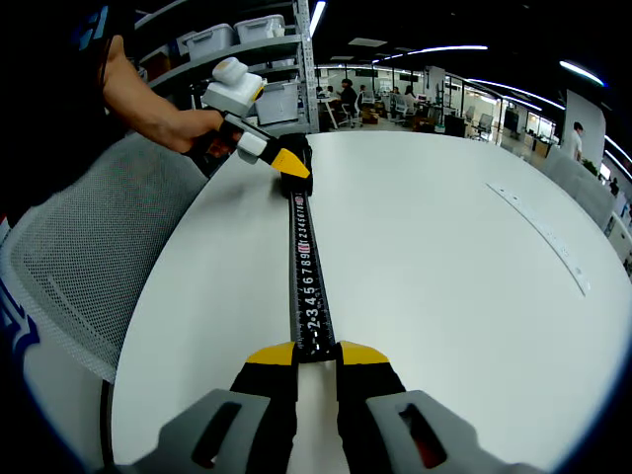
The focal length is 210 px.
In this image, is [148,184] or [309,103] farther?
[309,103]

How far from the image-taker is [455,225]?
0.225 m

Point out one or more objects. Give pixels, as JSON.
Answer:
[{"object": "white power strip", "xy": [543, 232]}]

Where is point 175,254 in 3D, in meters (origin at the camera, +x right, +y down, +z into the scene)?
(-0.189, 0.014, 0.226)

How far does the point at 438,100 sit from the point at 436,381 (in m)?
5.740

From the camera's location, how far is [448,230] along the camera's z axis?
0.219 metres

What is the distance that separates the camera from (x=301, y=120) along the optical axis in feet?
3.577

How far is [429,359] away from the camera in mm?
117

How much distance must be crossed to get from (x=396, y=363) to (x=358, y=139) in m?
0.576

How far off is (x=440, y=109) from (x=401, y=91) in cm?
157.9

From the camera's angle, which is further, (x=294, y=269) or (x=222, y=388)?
(x=294, y=269)

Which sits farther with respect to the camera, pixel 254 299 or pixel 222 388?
pixel 254 299

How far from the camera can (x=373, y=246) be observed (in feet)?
0.688

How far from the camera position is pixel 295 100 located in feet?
3.434

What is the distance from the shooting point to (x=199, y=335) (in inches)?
5.65

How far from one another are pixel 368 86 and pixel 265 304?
6523mm

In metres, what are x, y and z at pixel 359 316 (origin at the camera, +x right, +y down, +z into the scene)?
(0.031, 0.056, 0.152)

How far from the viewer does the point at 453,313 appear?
0.141m
